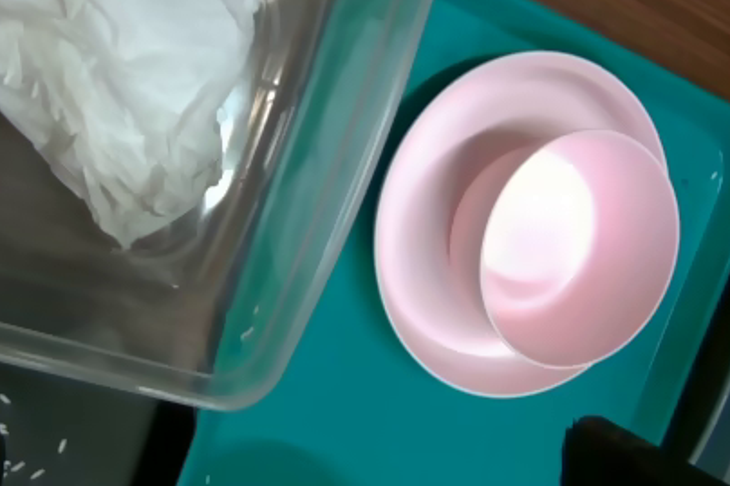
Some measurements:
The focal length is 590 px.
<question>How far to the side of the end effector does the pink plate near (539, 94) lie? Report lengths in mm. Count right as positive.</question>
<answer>137</answer>
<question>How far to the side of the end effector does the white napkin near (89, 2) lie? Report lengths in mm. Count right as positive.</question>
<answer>-72</answer>
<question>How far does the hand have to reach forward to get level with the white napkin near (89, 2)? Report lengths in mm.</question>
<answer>159</answer>
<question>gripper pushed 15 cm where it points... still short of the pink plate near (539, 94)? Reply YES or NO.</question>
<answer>YES</answer>
